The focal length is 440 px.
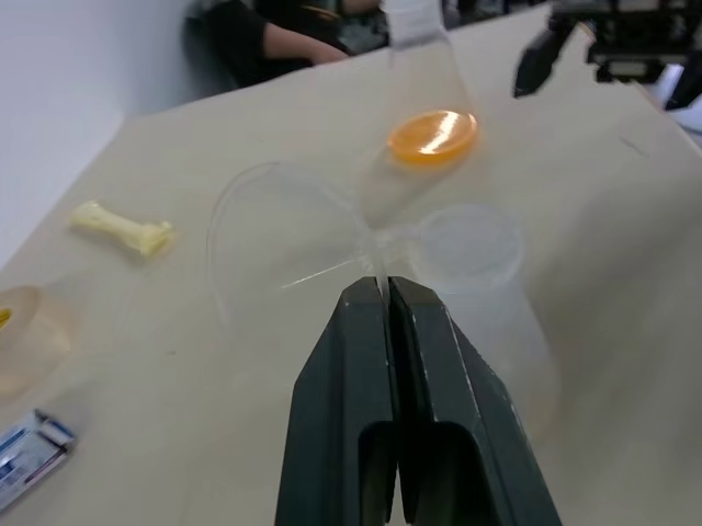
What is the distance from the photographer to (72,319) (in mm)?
437

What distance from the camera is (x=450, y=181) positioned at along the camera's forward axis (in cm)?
41.7

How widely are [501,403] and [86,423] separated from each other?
0.380m

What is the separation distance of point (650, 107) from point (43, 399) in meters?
0.625

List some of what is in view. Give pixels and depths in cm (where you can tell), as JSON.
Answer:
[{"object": "orange liquid", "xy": [433, 134], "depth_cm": 46.1}, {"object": "clear funnel", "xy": [287, 247]}]

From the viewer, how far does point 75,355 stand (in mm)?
412

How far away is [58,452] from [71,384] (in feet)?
0.268

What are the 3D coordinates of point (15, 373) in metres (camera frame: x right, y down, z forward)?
(-0.314, 0.103, 0.404)

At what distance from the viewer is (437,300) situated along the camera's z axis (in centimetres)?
7.8

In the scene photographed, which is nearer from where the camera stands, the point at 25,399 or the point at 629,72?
the point at 629,72

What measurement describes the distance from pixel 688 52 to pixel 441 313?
292mm

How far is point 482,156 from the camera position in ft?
1.415

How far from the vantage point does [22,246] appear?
0.593 metres

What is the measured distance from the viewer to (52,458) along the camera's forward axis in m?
0.314

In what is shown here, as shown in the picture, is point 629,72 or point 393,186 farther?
point 393,186

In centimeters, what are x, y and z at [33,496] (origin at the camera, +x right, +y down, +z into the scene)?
(-22.5, 16.6, 30.6)

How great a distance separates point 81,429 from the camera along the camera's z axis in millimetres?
340
